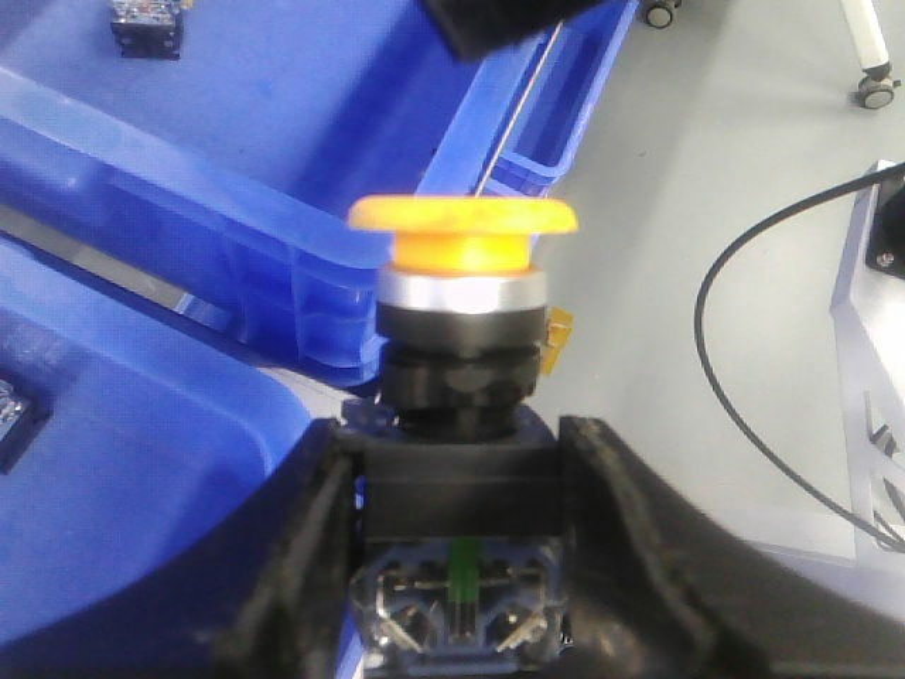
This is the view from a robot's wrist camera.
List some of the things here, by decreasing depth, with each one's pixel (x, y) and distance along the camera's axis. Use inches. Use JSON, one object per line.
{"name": "caster wheel", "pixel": [871, 94], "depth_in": 60.5}
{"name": "blue plastic bin", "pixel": [152, 434], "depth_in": 12.9}
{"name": "small black object", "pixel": [20, 416], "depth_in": 11.8}
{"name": "blue plastic bin", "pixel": [19, 187], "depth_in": 9.4}
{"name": "yellow plastic object", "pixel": [440, 235], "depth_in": 4.2}

